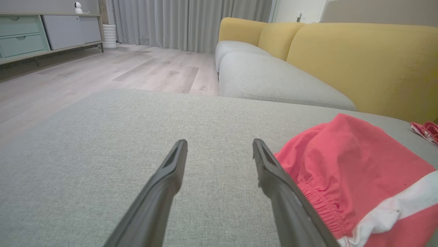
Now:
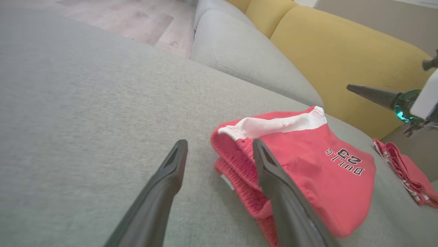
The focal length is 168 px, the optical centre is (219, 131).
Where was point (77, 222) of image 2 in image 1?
[185, 191]
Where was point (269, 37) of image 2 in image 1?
[285, 60]
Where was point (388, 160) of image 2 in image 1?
[431, 139]
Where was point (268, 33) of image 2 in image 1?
[283, 56]
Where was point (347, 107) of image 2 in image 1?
[380, 100]
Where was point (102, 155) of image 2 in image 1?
[188, 158]
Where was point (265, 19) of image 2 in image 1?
[277, 45]
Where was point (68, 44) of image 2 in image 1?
[149, 105]
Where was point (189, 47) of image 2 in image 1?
[216, 87]
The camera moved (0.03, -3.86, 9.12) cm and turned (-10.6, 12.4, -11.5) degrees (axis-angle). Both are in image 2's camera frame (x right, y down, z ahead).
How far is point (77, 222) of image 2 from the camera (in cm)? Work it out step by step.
In image 1: (185, 191)
Lens distortion: too large to triangulate
Estimated depth ≈ 10.7 cm
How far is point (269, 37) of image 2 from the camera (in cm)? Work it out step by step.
In image 1: (285, 60)
Lens distortion: small
With the camera's turn undone = (285, 60) rotated by (10.6, -12.4, 11.5) degrees = (266, 39)
Disparity in x = 266 − 269 = -3 px, too small to triangulate
Estimated depth ≈ 152.9 cm
